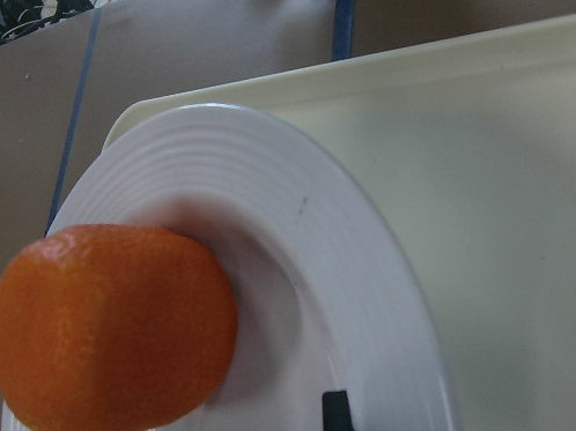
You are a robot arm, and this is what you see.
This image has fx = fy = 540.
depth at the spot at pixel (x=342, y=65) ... 10 inches
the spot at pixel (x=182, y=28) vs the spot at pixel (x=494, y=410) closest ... the spot at pixel (x=494, y=410)
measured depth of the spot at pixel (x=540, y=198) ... 7 inches
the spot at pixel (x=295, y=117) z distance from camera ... 10 inches
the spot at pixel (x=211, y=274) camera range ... 7 inches
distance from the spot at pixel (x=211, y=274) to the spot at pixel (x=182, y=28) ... 9 inches
